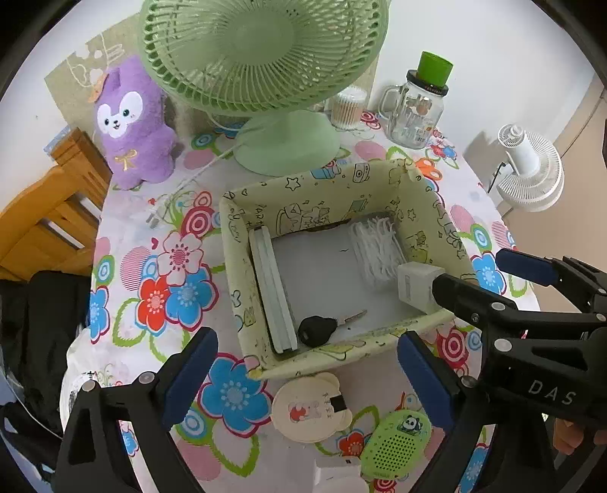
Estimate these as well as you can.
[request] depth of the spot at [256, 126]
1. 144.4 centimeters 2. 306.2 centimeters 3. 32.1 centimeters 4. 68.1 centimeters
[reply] 3
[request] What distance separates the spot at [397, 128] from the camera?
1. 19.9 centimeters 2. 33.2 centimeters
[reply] 2
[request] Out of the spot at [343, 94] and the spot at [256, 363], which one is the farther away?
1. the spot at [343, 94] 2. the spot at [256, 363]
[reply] 1
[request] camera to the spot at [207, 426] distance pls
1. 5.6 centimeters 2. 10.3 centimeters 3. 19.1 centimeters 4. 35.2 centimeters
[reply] 3
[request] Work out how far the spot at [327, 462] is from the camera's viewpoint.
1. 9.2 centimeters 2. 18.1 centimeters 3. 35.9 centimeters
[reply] 2
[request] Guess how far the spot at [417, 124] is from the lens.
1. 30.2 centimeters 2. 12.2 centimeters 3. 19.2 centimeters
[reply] 1
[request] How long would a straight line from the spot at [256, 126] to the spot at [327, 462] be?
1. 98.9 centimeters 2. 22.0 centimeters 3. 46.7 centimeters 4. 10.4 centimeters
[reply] 3
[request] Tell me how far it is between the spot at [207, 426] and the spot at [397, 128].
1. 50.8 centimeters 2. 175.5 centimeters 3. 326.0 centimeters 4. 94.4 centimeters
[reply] 1
